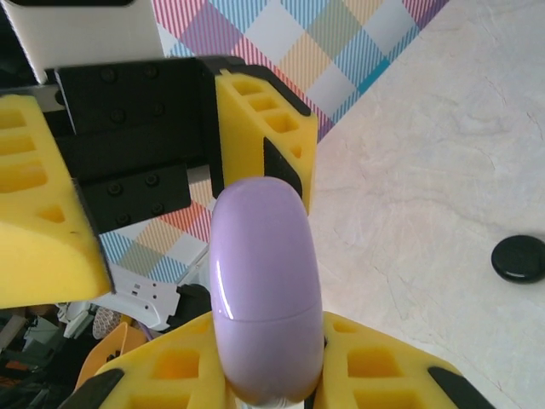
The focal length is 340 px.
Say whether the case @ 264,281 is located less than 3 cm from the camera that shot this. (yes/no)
No.
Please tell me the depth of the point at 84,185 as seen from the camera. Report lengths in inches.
5.4 in.
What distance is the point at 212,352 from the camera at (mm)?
69 mm.
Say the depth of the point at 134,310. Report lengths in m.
I'd estimate 0.498 m.
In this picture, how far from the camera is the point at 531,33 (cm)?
45.9 cm or so.
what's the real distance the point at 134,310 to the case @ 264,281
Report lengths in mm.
Approximately 506 mm.
